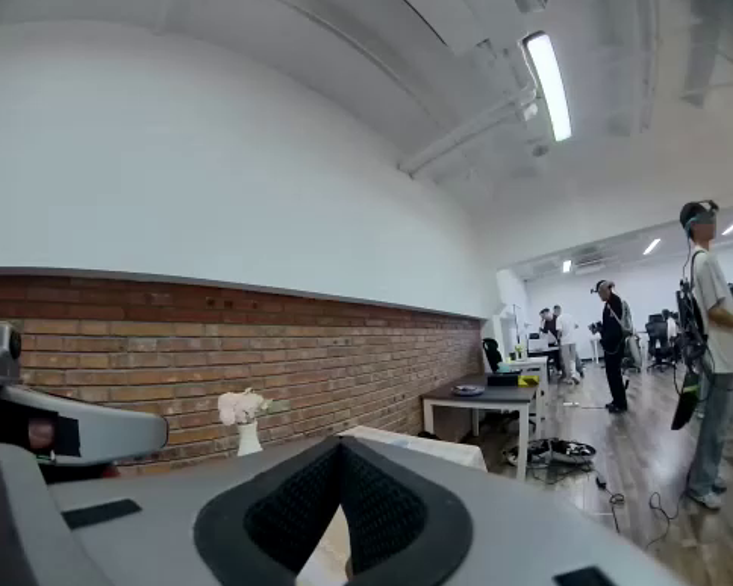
Q: Along the viewing direction, how far away is pixel (530,182) (m)?
A: About 2.76 m
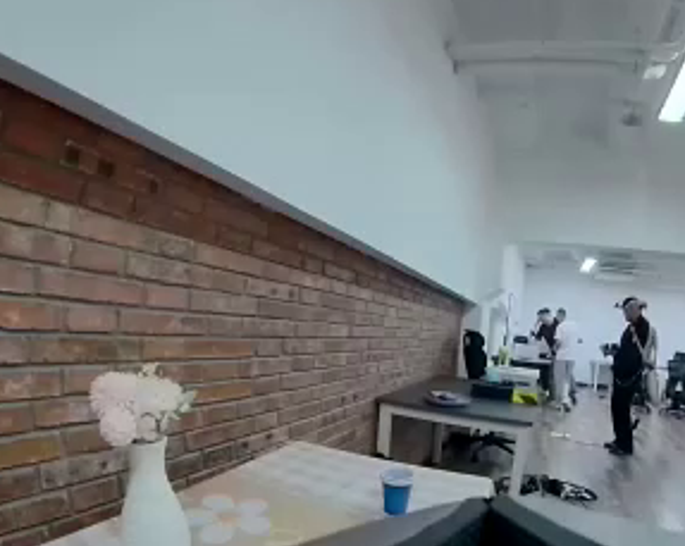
Q: Along the viewing direction, how far away is pixel (263,151) (m)?
A: About 0.94 m
